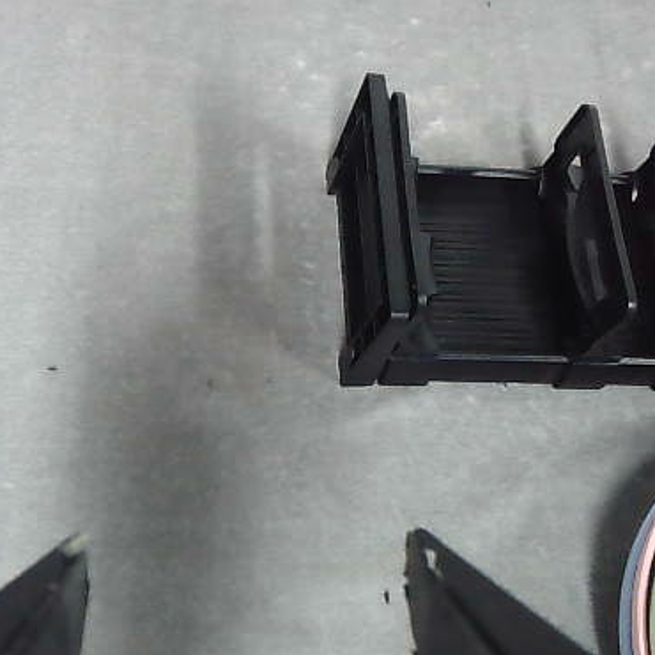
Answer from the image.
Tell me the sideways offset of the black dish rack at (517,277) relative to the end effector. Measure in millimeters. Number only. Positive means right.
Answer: 138
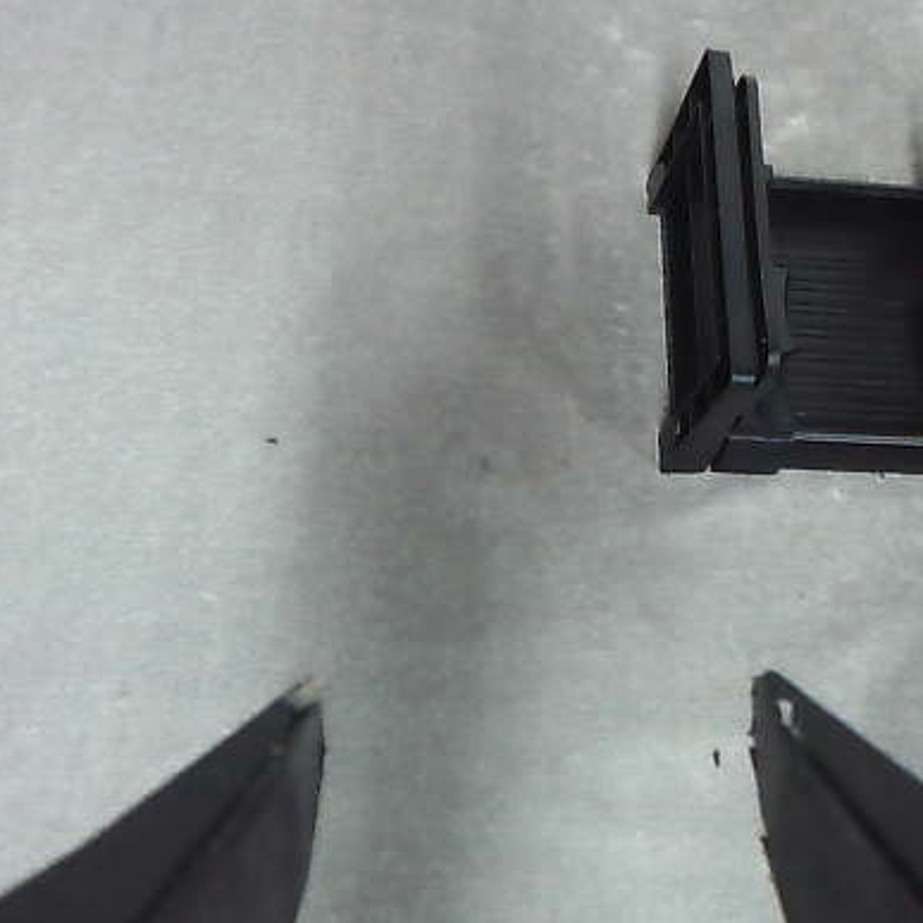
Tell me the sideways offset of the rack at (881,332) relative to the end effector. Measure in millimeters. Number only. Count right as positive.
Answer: 130
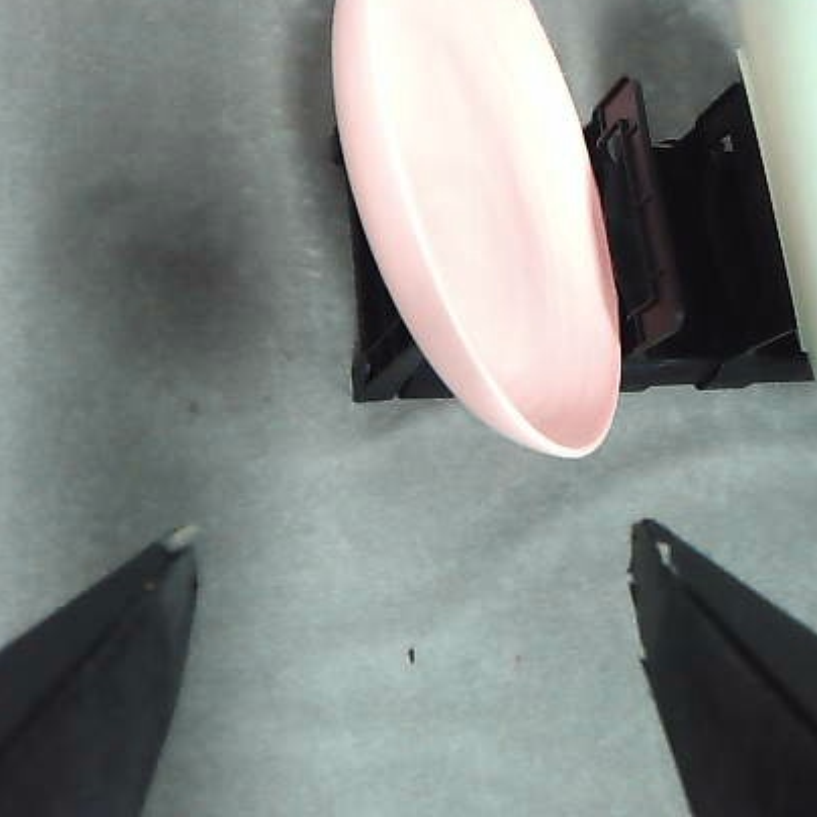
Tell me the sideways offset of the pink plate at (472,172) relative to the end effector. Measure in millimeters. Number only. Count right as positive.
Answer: 19
